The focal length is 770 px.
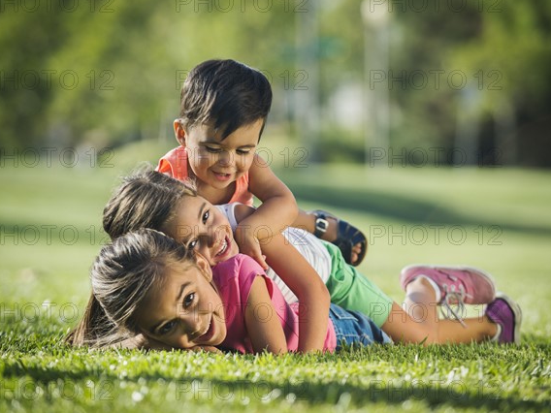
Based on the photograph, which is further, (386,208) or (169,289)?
(386,208)

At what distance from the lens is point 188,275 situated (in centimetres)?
338

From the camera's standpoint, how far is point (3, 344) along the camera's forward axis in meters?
3.86

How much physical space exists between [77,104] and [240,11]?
9452 millimetres

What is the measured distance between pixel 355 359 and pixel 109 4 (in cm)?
2740

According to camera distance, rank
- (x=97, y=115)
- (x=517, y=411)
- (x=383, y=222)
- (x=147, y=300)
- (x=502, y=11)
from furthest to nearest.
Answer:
(x=502, y=11), (x=97, y=115), (x=383, y=222), (x=147, y=300), (x=517, y=411)

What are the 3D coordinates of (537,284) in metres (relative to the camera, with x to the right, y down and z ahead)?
(3.17, 0.94, 9.29)

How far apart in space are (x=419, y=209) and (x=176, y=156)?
16521 mm

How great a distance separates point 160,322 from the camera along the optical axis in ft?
11.0

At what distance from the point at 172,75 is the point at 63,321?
2592cm

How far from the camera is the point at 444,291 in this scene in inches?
189

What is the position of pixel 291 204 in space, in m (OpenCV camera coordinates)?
(0.09, -0.01, 4.11)

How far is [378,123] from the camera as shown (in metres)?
40.2

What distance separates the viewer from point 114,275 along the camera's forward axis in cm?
339

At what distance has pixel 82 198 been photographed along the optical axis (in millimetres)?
19486

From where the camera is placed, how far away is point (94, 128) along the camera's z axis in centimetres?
3102

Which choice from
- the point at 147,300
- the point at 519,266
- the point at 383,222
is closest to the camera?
the point at 147,300

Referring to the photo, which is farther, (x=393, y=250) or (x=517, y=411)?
(x=393, y=250)

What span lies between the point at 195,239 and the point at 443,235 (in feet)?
48.8

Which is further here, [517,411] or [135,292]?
[135,292]

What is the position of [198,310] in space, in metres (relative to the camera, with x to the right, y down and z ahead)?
(-0.34, 0.46, 3.38)

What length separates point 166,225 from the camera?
366 cm

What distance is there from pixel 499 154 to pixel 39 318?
3800 cm
